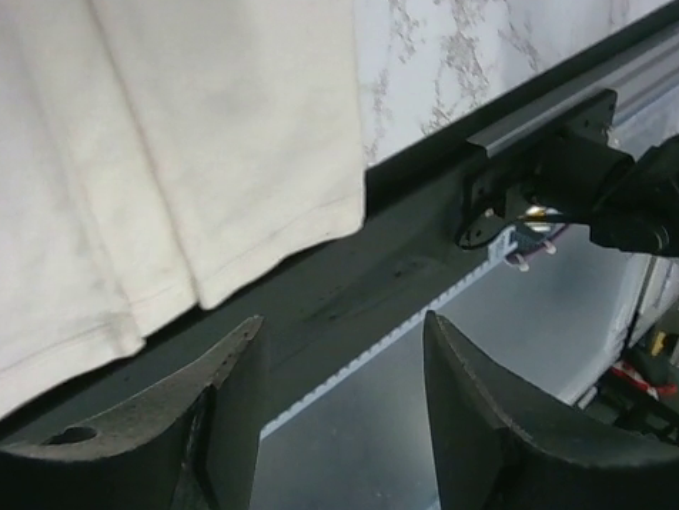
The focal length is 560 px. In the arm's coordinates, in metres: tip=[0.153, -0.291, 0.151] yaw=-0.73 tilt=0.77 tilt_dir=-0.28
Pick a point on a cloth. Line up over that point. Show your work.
Cloth: pixel (123, 130)
Spot straight below the gripper: (127, 164)
Gap right in the picture ≈ 0.002 m
Gap up in the picture ≈ 0.015 m
Picture right, in the arm's axes = (cos(yaw), sin(yaw)) = (cos(-0.73), sin(-0.73)) = (0.745, -0.667)
Picture up, in the arm's axes = (-sin(yaw), cos(yaw)) = (0.667, 0.745)
Move = gap right · picture right + gap up · picture up = 0.002 · (0.745, -0.667) + 0.015 · (0.667, 0.745) = (0.011, 0.010) m
New position = tip + move = (0.153, -0.291) + (0.011, 0.010) = (0.164, -0.281) m
Length of the move = √(0.011² + 0.010²) = 0.015 m
Already lined up (within 0.02 m)? 0.015 < 0.02, so yes
